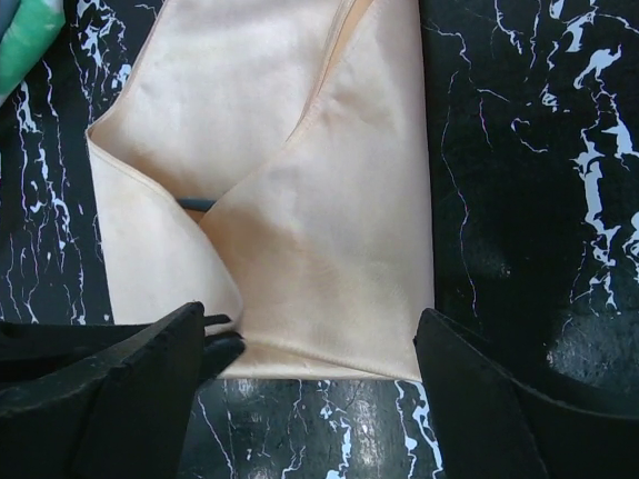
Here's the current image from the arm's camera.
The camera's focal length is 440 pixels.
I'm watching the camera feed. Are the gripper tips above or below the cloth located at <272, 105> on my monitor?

below

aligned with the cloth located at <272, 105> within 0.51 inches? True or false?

false

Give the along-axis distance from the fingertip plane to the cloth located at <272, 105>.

178 millimetres

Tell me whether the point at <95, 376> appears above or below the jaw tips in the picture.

below

